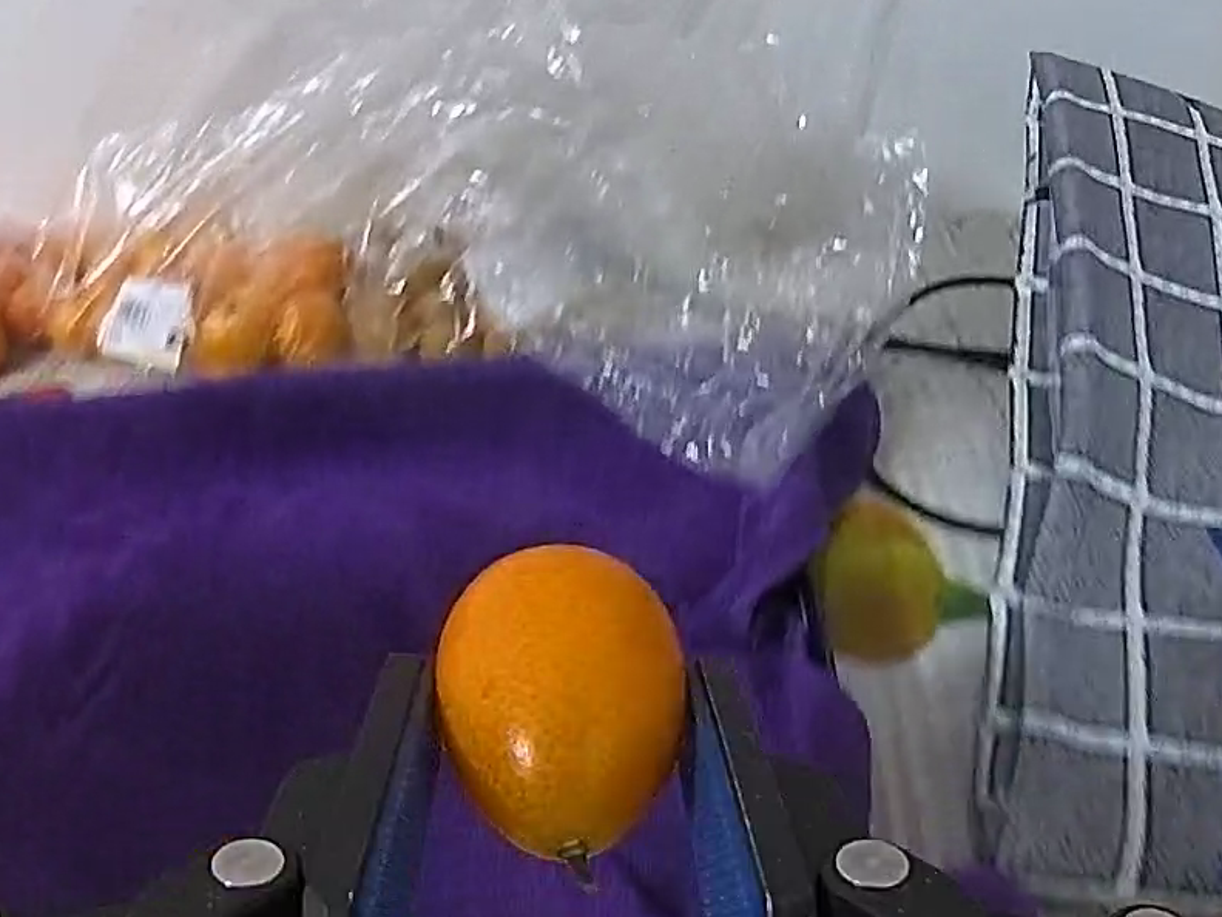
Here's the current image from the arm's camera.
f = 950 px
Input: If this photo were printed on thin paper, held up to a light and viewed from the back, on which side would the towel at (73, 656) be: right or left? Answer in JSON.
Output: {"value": "right"}
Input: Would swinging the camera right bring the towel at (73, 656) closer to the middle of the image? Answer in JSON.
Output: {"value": "no"}
